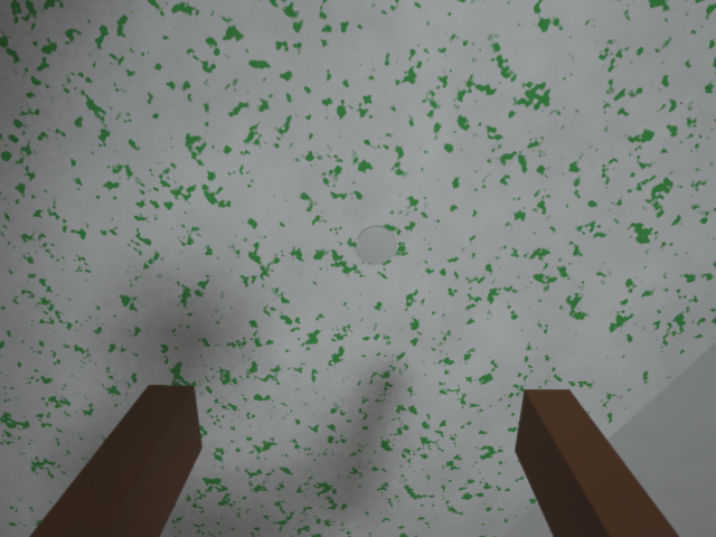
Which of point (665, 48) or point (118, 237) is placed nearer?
point (665, 48)

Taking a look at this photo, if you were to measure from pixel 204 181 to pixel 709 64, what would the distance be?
277mm

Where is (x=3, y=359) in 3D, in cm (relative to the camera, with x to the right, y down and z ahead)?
(-23.8, 6.1, 30.1)

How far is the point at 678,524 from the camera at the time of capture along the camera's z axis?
49.07 inches

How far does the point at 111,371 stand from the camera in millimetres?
302

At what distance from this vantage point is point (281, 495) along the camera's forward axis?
0.333m

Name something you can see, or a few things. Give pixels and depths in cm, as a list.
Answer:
- coin (376,244): 26.3 cm

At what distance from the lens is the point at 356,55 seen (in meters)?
0.231

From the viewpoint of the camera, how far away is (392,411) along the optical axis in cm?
30.4

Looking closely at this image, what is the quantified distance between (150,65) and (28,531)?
0.370 metres

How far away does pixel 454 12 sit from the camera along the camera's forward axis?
22.3 cm

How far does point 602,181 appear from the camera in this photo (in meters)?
0.248

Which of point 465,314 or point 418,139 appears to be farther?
point 465,314

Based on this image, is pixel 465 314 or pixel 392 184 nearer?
pixel 392 184

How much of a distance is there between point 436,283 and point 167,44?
0.652 feet

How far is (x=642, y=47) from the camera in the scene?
225mm

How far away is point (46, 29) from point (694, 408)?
1.432m

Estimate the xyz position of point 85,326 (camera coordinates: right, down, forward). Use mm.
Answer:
(-177, 38, 290)
